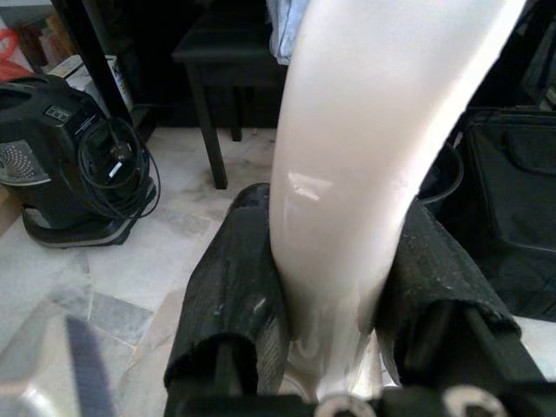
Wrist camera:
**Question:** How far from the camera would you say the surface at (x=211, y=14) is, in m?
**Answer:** Roughly 0.896 metres

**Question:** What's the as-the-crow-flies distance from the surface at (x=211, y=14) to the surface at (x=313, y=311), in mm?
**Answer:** Roughly 995 millimetres

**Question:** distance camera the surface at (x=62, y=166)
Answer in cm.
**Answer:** Roughly 79.9 centimetres

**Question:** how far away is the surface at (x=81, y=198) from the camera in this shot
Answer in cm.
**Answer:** Roughly 84.4 centimetres

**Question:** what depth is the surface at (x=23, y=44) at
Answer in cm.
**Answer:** Roughly 130.2 centimetres

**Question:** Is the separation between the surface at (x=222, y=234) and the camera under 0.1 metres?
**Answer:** Yes

